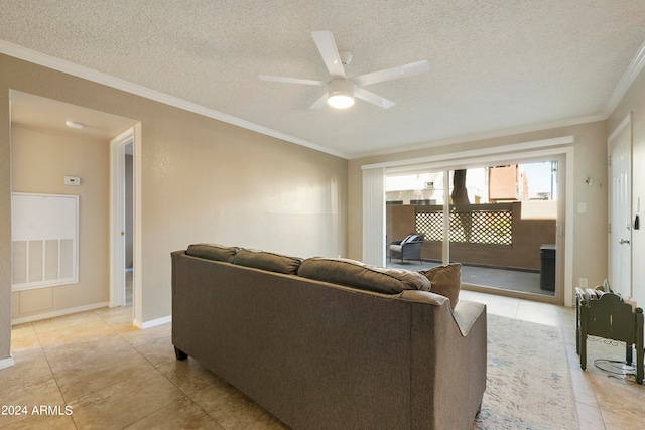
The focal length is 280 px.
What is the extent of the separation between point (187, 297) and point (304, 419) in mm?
1220

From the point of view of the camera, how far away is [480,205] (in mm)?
4551

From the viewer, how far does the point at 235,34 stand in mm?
1931

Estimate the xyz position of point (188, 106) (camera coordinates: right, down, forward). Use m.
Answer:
(-1.48, -1.21, 3.11)

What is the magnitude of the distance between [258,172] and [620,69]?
12.4 feet

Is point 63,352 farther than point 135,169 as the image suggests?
No

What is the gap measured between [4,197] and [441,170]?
5.07 meters

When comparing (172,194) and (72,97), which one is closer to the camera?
(72,97)

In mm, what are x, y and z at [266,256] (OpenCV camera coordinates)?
(-316, 234, 1586)

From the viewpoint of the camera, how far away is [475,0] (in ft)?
5.29

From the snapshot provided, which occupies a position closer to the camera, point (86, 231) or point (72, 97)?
point (72, 97)

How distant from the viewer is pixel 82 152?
334 centimetres

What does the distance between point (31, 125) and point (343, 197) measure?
14.3 ft

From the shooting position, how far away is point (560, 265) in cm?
369

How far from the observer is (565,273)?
3.55 m

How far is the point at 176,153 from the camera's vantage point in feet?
10.00

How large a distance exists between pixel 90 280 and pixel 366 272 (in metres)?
3.76

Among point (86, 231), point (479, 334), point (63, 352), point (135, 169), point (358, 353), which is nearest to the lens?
point (358, 353)

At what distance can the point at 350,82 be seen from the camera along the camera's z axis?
211 cm

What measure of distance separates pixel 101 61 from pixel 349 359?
2.87m

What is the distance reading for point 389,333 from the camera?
1016mm

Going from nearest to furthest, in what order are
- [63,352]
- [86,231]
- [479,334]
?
[479,334], [63,352], [86,231]

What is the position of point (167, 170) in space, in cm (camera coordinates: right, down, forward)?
(-164, -47, 297)
